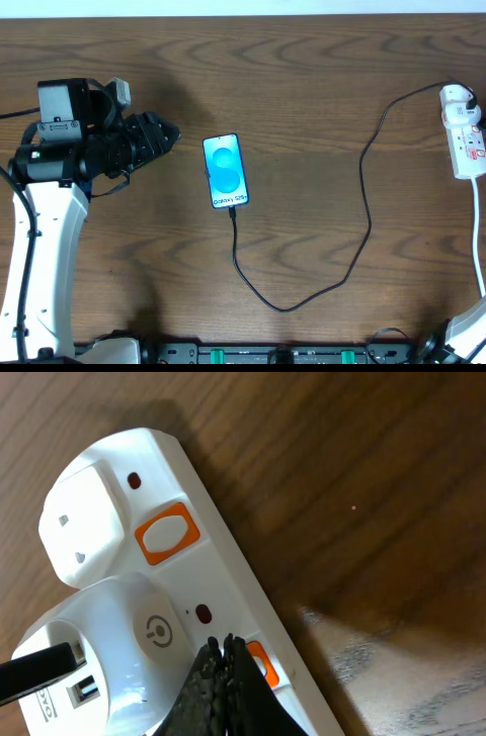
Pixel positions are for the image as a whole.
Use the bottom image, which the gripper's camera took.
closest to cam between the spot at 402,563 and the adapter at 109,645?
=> Between the spot at 402,563 and the adapter at 109,645, the lens is nearest to the adapter at 109,645.
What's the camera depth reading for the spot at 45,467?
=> The scene depth at the spot at 45,467 is 17.8 centimetres.
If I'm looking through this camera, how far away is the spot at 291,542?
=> The camera sees the spot at 291,542 at a depth of 12.0 centimetres.
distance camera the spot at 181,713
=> The spot at 181,713 sits 6.3 centimetres from the camera.
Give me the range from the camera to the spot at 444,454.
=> The spot at 444,454 sits 9.9 centimetres from the camera.
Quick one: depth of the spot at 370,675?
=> The spot at 370,675 has a depth from the camera of 11.3 centimetres.
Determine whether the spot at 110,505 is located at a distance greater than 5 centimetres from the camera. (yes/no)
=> Yes.
